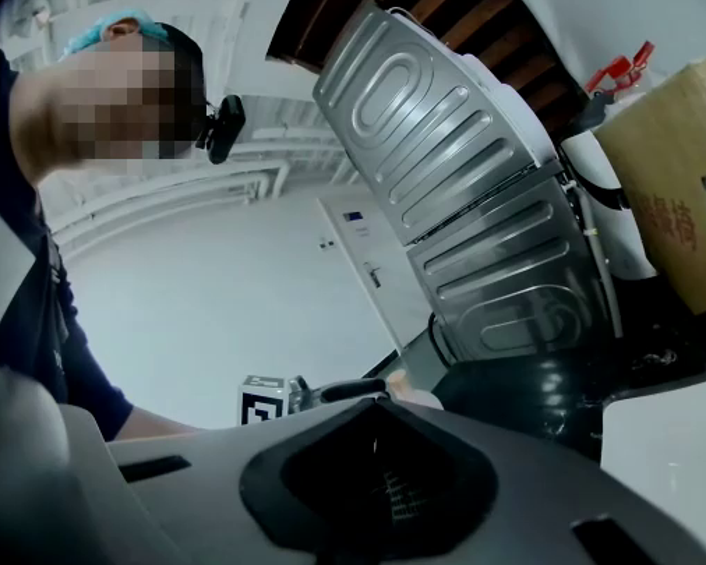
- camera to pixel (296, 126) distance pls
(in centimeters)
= 161.9
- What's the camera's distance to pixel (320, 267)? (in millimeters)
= 2218
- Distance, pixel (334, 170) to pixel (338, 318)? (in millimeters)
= 1991
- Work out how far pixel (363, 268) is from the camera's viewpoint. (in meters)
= 2.473
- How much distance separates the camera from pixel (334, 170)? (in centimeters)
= 272.0
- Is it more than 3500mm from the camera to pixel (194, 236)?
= No
